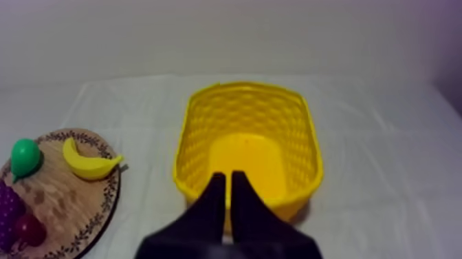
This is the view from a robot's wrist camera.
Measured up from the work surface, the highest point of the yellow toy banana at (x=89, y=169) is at 4 cm.
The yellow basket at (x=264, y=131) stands 11 cm high.
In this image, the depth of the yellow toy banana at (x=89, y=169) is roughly 37 cm.
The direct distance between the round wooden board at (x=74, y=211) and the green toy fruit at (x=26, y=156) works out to 15 cm.
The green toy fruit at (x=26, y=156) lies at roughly 37 cm from the camera.
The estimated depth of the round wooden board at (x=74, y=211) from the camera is 35 cm.
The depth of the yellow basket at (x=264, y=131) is 47 cm.
